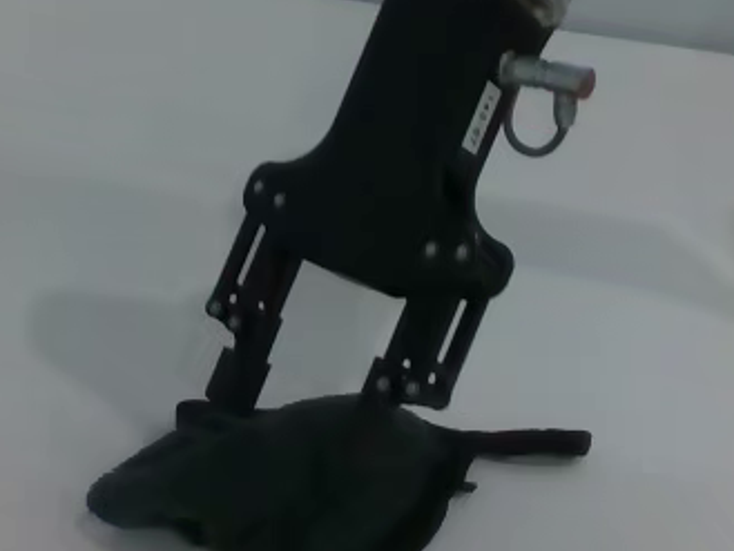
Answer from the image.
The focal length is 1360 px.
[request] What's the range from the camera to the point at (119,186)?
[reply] About 647 mm.
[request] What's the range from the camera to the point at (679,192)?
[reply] About 728 mm.
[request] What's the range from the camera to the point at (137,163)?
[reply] About 667 mm.
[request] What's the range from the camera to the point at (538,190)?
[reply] About 707 mm.
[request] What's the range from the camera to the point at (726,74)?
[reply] About 873 mm.
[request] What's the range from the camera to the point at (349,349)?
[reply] About 561 mm.
